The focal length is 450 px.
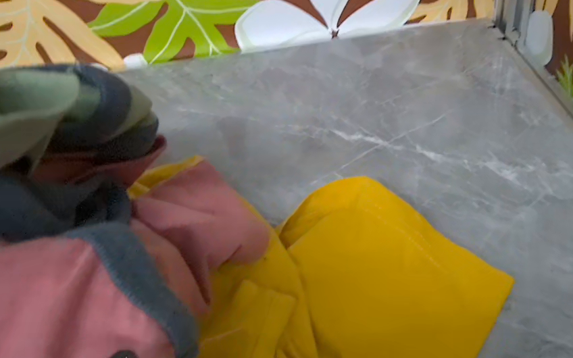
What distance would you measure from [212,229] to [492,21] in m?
0.46

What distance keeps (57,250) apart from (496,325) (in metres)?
0.22

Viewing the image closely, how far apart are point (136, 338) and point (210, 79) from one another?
380 mm

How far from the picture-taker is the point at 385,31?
0.54 meters

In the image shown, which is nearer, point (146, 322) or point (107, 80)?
point (146, 322)

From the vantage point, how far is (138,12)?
0.52 meters

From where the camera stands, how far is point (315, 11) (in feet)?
1.72

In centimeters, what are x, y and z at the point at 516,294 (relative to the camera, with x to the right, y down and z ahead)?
(14.0, 6.5, 26.6)

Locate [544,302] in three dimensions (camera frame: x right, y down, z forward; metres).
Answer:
(0.154, 0.069, 0.259)

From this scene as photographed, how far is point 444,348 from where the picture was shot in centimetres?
25.2

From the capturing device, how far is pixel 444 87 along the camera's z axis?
41.4 cm

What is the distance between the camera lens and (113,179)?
24.3cm

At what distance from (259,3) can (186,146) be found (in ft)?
0.65

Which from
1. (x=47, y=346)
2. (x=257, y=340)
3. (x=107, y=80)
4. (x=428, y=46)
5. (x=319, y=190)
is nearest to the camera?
(x=47, y=346)

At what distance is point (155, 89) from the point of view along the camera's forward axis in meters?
0.49

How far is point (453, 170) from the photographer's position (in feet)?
1.12

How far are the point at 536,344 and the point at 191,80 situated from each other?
1.270ft

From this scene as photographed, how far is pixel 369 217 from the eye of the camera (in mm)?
303

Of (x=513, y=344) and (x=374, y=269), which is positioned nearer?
(x=513, y=344)

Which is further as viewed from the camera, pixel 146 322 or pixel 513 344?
pixel 513 344

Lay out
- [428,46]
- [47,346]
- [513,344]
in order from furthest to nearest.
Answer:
[428,46] > [513,344] > [47,346]

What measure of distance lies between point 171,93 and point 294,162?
0.563 ft

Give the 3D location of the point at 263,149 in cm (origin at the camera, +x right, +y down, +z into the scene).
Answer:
(-1.7, -2.5, 39.9)
